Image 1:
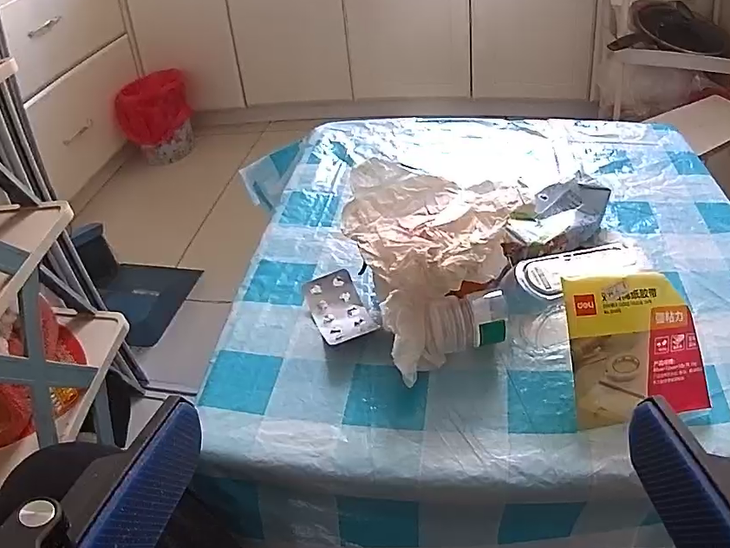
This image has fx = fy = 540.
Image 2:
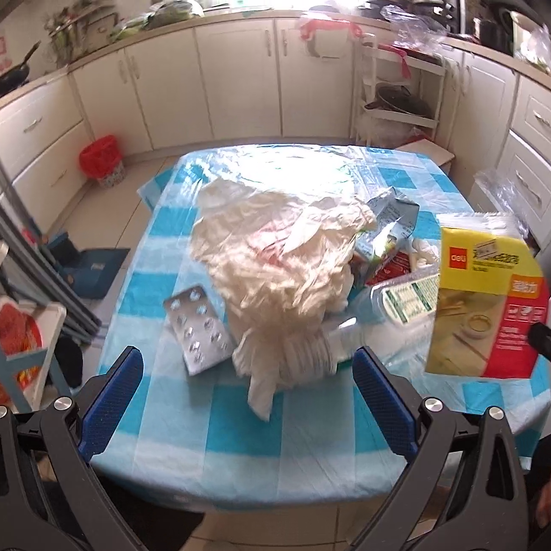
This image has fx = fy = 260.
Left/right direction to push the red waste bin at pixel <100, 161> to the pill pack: right.
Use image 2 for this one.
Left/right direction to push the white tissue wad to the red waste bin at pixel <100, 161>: left.
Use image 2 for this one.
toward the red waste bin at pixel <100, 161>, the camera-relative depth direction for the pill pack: farther
